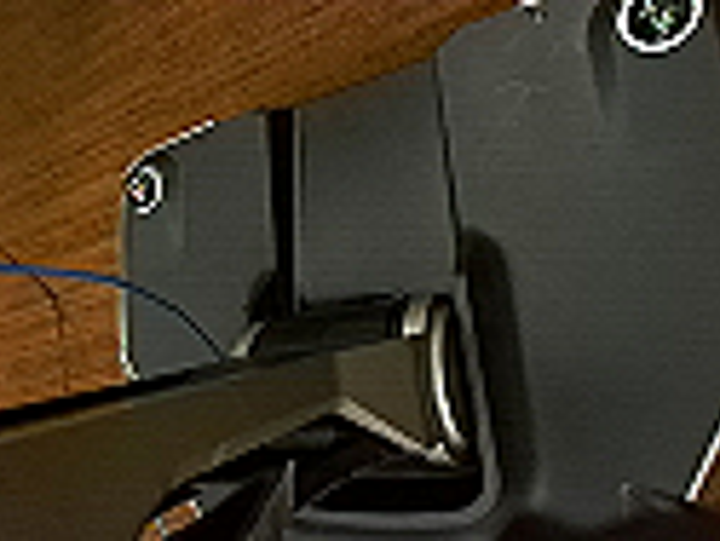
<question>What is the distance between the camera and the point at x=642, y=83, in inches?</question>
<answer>15.2 inches</answer>
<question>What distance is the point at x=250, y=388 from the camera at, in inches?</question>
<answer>8.3 inches</answer>
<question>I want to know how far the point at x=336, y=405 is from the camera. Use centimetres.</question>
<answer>26.8 centimetres</answer>
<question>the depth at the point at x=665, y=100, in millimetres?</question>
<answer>378 millimetres</answer>
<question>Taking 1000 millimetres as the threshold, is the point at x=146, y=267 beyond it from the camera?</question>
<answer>No</answer>
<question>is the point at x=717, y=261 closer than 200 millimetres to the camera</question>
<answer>No</answer>
